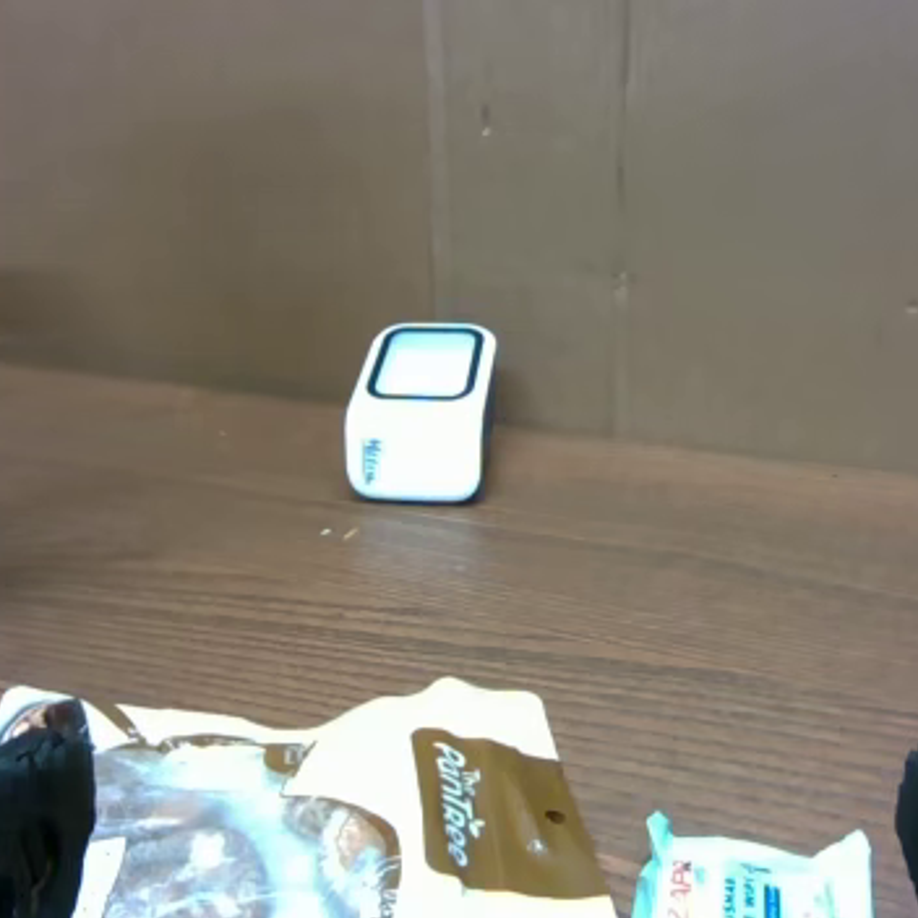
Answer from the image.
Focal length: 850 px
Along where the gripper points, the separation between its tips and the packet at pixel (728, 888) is 111 millimeters.
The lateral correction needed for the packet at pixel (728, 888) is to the right.
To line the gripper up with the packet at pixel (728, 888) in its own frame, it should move 70 millimeters to the right and 155 millimeters down.
